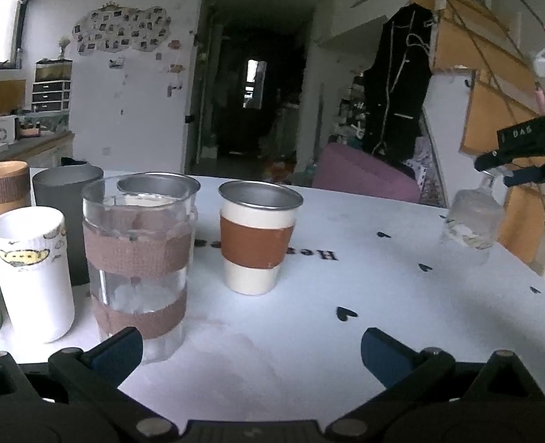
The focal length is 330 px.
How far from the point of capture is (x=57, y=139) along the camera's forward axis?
7.471 ft

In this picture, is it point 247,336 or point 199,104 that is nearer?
point 247,336

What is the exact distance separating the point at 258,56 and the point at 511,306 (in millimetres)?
4517

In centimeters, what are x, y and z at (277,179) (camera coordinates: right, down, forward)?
(4.9, -39.3, 306.3)

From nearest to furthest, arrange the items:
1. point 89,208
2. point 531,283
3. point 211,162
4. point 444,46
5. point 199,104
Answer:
point 89,208, point 531,283, point 444,46, point 199,104, point 211,162

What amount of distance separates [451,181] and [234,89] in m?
3.935

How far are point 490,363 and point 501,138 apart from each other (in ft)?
0.850

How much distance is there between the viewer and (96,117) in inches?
102.61

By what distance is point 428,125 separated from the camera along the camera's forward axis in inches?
39.68

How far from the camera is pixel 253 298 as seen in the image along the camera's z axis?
0.329 meters

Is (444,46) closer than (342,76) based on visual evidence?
Yes

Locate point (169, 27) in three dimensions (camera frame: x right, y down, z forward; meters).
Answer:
(-0.847, -1.695, 2.400)

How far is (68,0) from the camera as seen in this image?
2106mm

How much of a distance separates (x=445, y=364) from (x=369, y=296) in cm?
29.4

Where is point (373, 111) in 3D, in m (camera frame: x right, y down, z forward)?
(0.430, -0.469, 1.305)

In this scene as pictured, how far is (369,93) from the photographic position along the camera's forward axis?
1.346 meters

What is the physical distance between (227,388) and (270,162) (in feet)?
9.968

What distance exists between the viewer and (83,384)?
0.218 ft

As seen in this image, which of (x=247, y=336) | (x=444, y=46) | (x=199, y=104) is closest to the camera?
(x=247, y=336)

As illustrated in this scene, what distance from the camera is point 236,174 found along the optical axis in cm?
370.0

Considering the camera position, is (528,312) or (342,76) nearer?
(528,312)

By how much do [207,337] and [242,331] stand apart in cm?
3.2

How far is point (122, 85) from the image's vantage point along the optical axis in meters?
2.537
